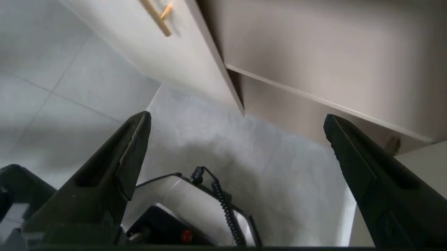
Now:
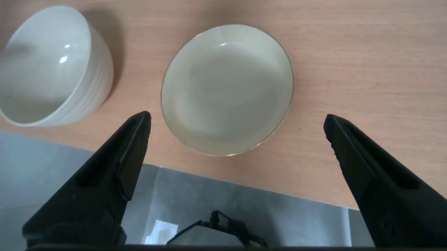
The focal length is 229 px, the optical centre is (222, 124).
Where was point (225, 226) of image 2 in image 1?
[208, 188]
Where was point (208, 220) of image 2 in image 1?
[189, 177]
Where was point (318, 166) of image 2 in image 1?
out of view
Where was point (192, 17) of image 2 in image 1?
out of view
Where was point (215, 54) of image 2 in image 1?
out of view
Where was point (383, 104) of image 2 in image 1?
out of view
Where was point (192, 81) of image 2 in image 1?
out of view
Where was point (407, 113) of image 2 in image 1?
out of view
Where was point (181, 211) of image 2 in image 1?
[162, 161]
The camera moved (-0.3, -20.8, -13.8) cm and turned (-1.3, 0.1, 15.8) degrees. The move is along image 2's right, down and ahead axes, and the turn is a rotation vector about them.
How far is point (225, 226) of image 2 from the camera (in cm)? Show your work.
In image 1: (208, 188)
Lens distortion: small
Corrected for the turn = (208, 188) rotated by (1.3, -0.1, -15.8) degrees = (225, 184)
Parallax in y = 184 − 226 = -42 px
Pixels from centre = 184 − 124 = 60 px
Depth = (focal length × move down − pixels from centre × move ahead) ÷ parallax = (229 × (-20.8) − 60 × (-13.8)) ÷ (-42) = (-4763.2 − (-828)) ÷ (-42) = -3935.2 ÷ (-42) = 93.7 cm
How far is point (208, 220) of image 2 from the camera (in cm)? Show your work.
In image 1: (189, 177)
Lens distortion: small
Corrected for the turn = (189, 177) rotated by (1.3, -0.1, -15.8) degrees = (204, 179)
Parallax in y = 179 − 220 = -41 px
Pixels from centre = 179 − 124 = 55 px
Depth = (focal length × move down − pixels from centre × move ahead) ÷ parallax = (229 × (-20.8) − 55 × (-13.8)) ÷ (-41) = (-4763.2 − (-759)) ÷ (-41) = -4004.2 ÷ (-41) = 97.7 cm
